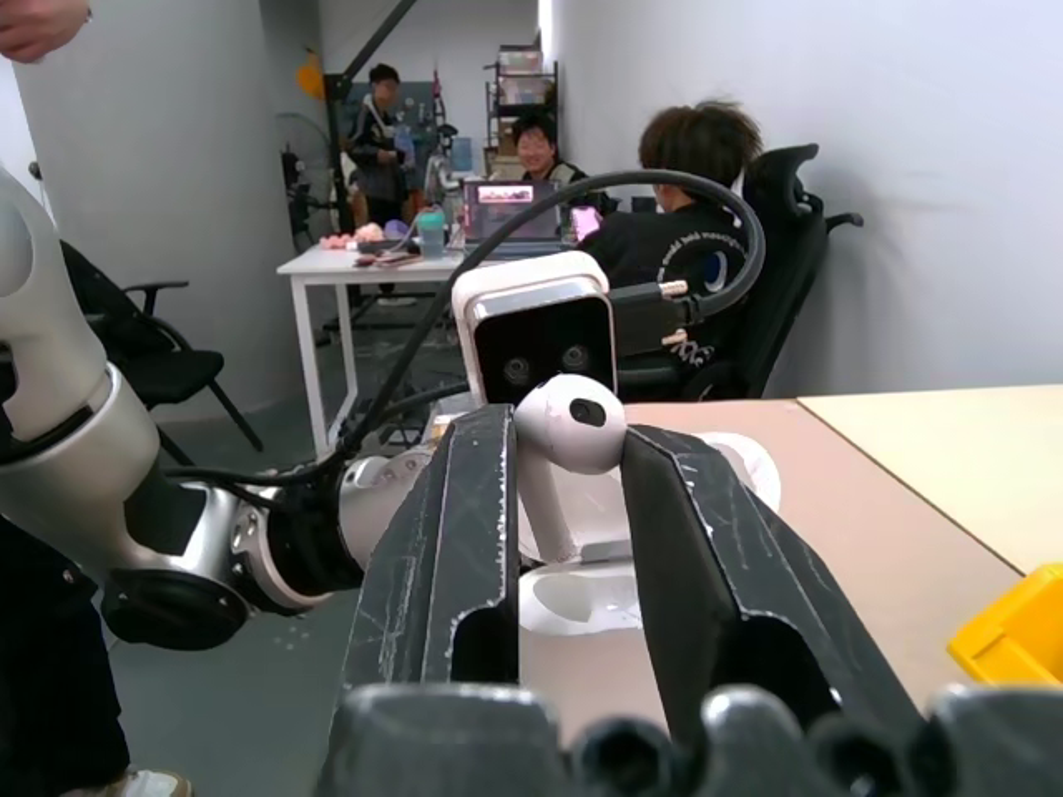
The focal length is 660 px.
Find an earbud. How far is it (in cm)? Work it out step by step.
Pixel: (570, 419)
Edge pixels: (525, 397), (621, 445)
Size in the image = sqrt((621 - 525)**2 + (445 - 397)**2) = 107 px
True size ~ 1.7 cm
Distance from the camera = focal length * true size / size in the image = 660 * 1.7 / 107 = 10.5 cm
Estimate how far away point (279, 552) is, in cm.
29.8
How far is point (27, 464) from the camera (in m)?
0.241
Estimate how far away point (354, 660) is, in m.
0.057
